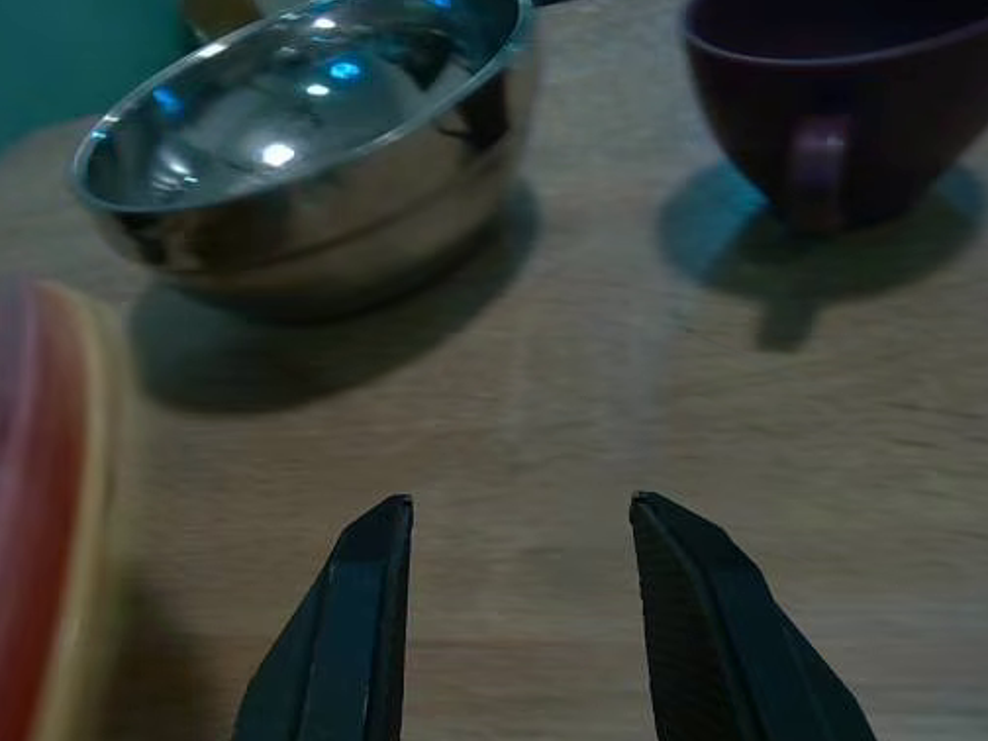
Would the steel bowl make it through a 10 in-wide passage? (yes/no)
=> yes
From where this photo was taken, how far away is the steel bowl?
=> around 13.4 in
